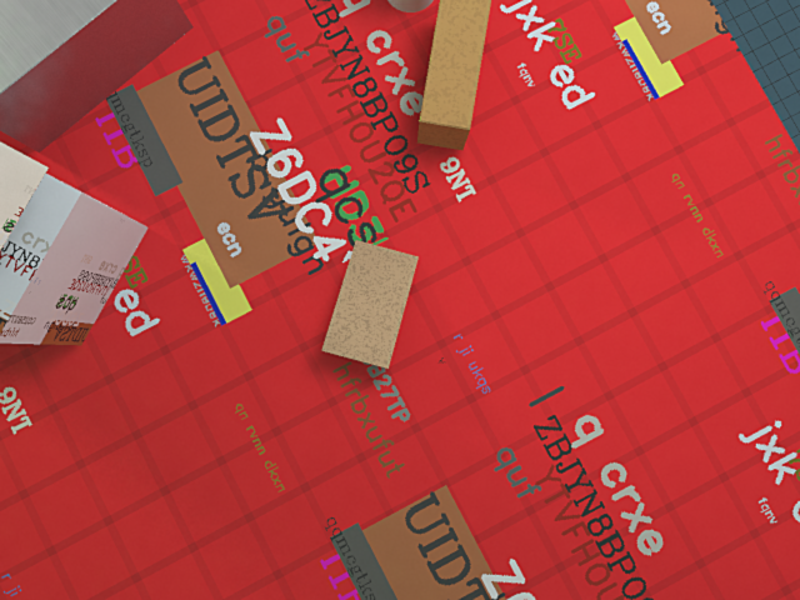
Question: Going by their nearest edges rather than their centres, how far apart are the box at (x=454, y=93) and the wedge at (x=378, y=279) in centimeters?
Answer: 7.1

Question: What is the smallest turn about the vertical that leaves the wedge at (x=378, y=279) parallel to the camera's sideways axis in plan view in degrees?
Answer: 75

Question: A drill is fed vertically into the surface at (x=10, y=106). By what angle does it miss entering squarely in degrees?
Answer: 90

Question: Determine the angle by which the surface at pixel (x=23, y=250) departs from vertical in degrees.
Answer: 90

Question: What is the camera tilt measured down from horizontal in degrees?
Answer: 86

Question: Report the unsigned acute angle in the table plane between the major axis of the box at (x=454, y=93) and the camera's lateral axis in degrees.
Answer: 80

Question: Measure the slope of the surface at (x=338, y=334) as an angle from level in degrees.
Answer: 18

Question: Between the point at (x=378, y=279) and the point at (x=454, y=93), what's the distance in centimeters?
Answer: 12.0

